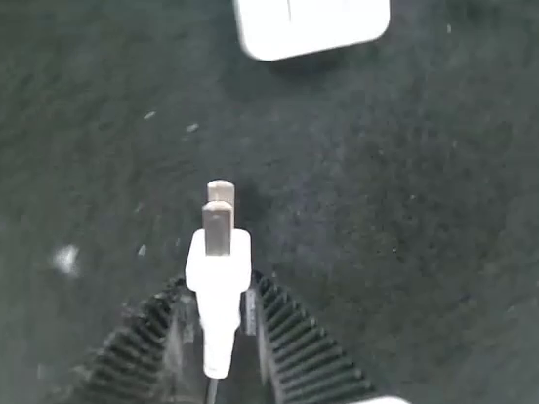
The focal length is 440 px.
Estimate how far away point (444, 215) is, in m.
0.133
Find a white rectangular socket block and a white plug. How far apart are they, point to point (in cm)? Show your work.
White rectangular socket block: at (280, 27), depth ≈ 9.1 cm
White plug: at (218, 269), depth ≈ 10.9 cm
Offset across the image ≈ 5.3 cm
Depth offset = 10.9 − 9.1 = 1.8 cm
Total distance = √(offset across the image² + depth offset²) = √(5.3² + 1.8²) = 5.6 cm
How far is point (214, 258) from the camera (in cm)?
10.9
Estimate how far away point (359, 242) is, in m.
0.133
